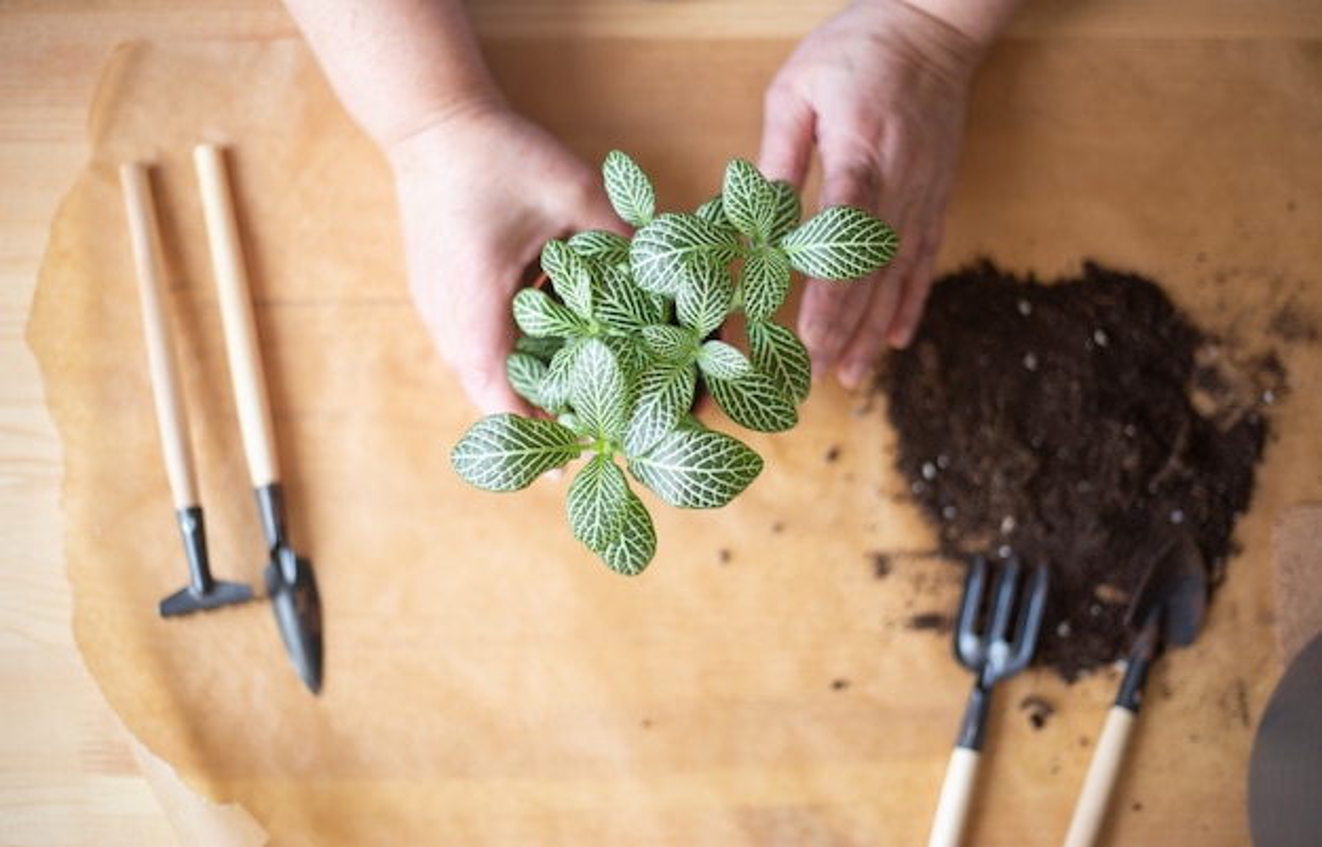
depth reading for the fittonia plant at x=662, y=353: 0.51 m
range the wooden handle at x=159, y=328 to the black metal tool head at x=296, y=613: 0.14 m
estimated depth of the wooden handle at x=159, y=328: 0.68 m
